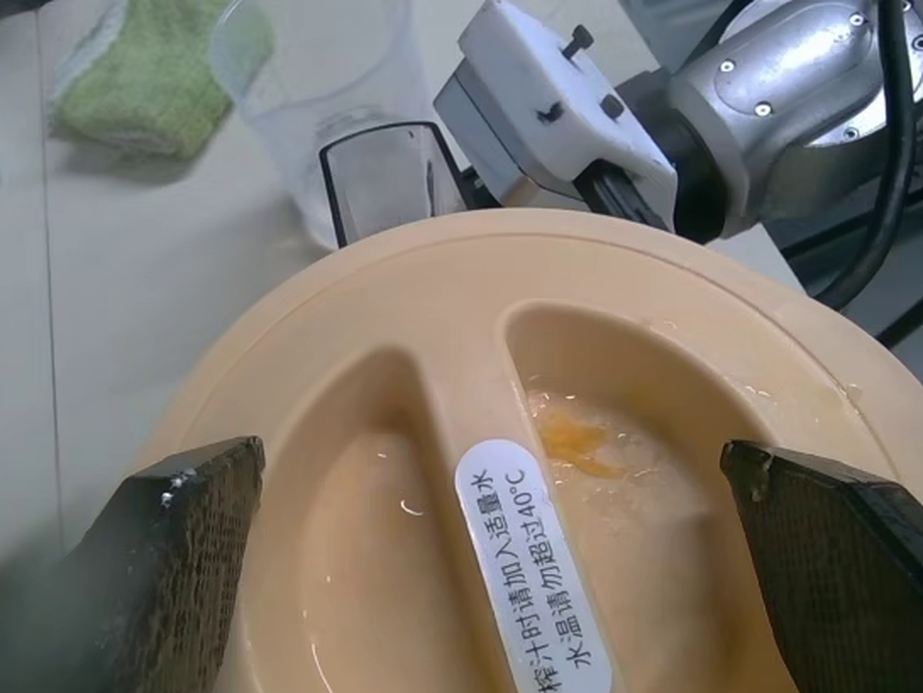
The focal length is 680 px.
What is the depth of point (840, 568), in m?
0.072
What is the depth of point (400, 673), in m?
0.098
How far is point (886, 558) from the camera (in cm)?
6.5
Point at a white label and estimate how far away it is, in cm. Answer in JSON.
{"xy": [556, 651], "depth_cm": 8.6}
